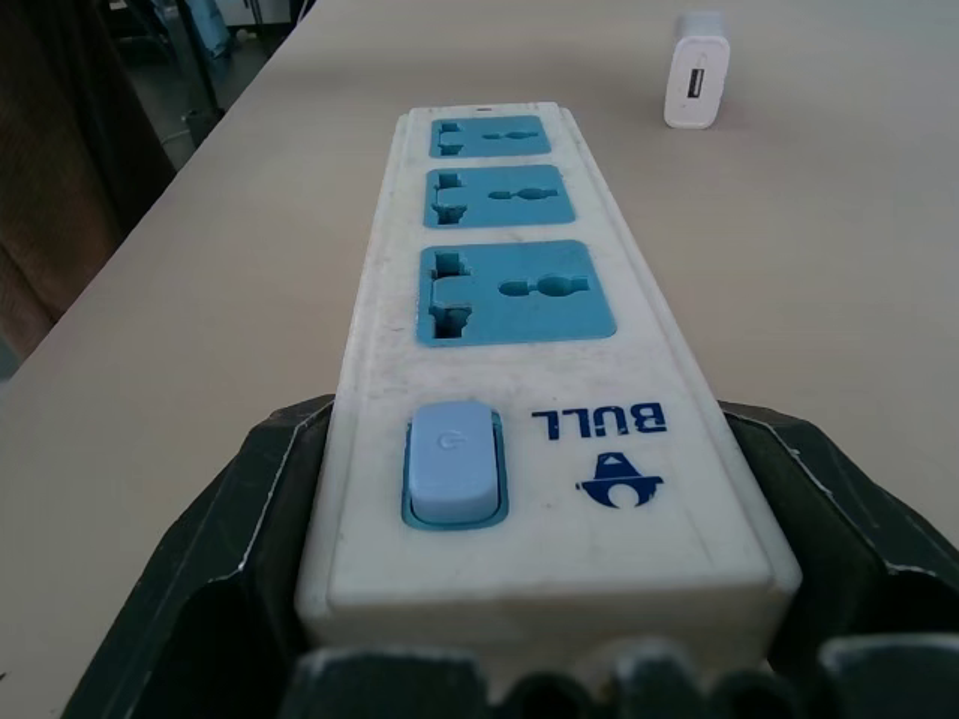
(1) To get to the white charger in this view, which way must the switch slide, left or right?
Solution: Right
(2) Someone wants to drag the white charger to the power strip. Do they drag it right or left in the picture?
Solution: Left
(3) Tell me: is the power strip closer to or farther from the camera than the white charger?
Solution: Closer
